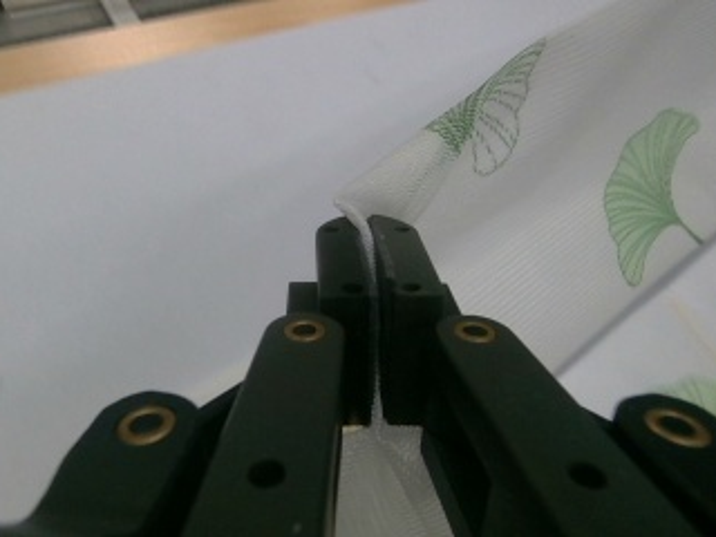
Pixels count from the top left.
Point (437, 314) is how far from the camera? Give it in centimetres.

8.4 centimetres

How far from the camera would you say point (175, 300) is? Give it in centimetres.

15.1 centimetres

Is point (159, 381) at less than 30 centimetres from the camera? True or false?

true

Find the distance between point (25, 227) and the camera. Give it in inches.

6.1 inches

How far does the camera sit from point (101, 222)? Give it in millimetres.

162 millimetres

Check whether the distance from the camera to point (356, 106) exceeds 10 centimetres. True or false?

true

